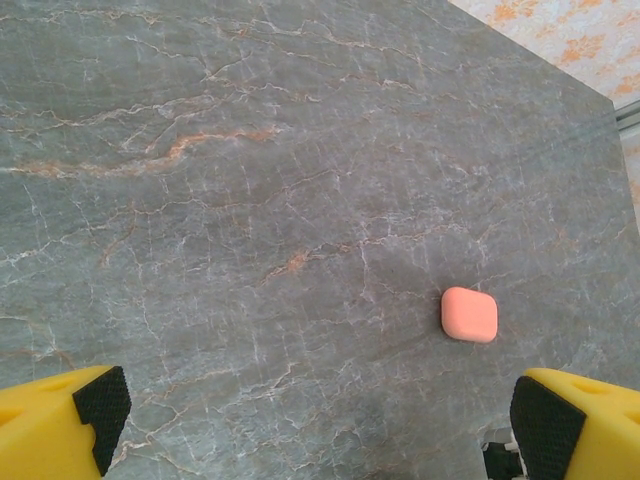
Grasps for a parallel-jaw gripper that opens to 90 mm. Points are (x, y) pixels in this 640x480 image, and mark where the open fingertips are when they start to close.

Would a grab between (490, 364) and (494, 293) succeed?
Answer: No

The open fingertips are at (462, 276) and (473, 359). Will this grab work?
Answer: Yes

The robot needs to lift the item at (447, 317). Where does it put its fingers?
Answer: [[462, 353], [463, 281]]

